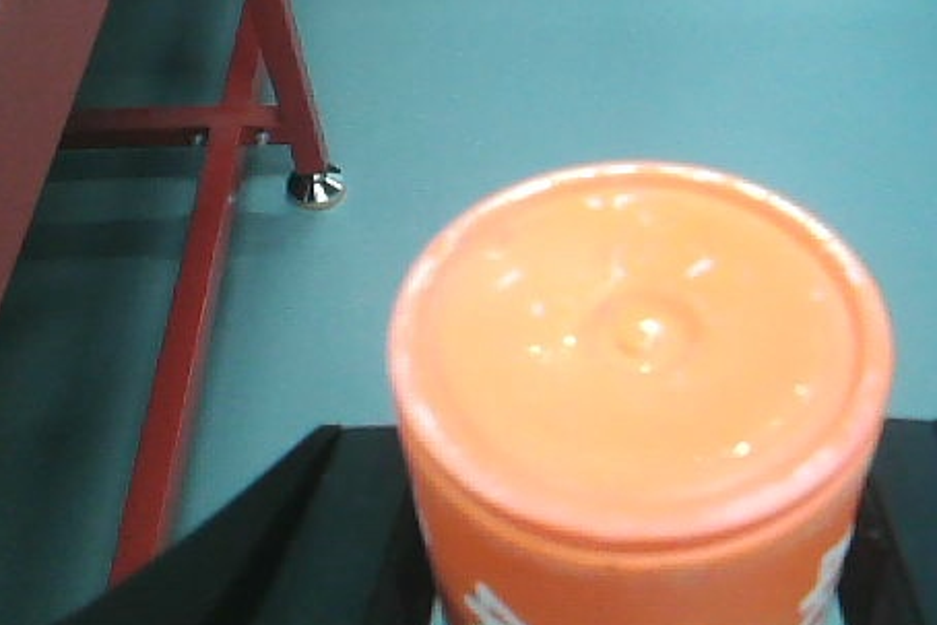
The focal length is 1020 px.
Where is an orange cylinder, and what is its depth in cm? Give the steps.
Pixel: (640, 351)
Edges: (405, 450), (871, 450)
Span in pixels = 871 - 405 = 466 px
Physical span: about 4.8 cm
Depth = focal length * physical span / span in pixels = 1020 * 4.8 / 466 = 10.5 cm
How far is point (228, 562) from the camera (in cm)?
10.2
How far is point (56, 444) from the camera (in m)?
1.196
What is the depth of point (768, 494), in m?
0.098
